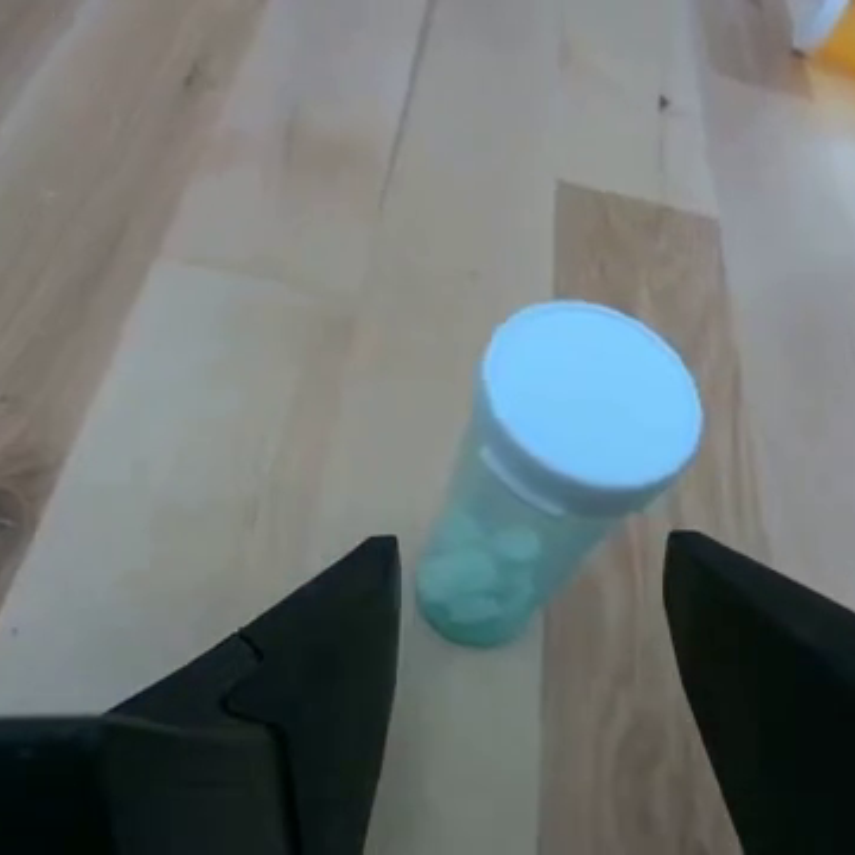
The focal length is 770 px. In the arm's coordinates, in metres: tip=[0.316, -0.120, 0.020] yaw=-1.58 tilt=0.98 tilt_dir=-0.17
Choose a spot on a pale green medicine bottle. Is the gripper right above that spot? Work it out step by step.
Pale green medicine bottle: at (561, 464)
Spot straight below the gripper: (532, 569)
Offset right in the image ≈ -0.008 m, after correcting for the viewing angle (in raw pixels, the point is right of the landing spot)
Offset up in the image ≈ -0.004 m
Image right, in the arm's axes = (cos(yaw), sin(yaw)) = (cos(-1.58), sin(-1.58)) = (-0.009, -1.000)
Image up, in the arm's axes = (-sin(yaw), cos(yaw)) = (1.000, -0.009)
Move = offset right × image right + offset up × image up = -0.008 × (-0.009, -1.000) + (-0.004) × (1.000, -0.009) = (-0.004, 0.008) m
Goal = tip + move = (0.316, -0.120) + (-0.004, 0.008) = (0.312, -0.112) m
Distance to move = √((-0.004)² + 0.008²) = 0.009 m
Lined up (within 0.02 m)? 0.009 < 0.02, so yes
